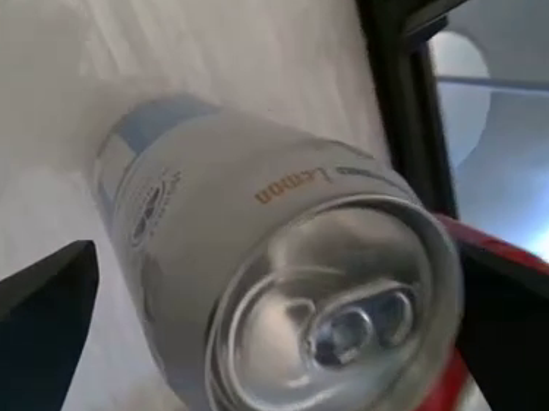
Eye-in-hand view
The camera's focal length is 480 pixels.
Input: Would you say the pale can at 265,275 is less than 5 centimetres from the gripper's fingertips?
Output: Yep
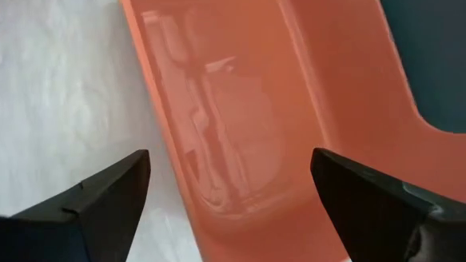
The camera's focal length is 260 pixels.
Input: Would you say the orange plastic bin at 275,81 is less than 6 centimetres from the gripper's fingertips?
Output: Nope
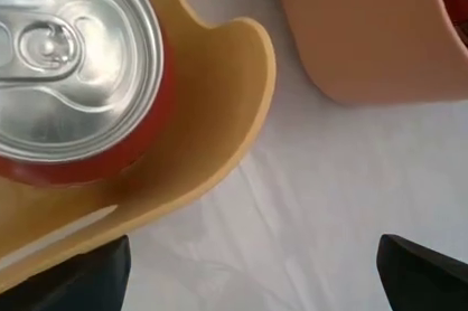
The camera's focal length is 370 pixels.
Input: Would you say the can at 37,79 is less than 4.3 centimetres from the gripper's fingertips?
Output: Nope
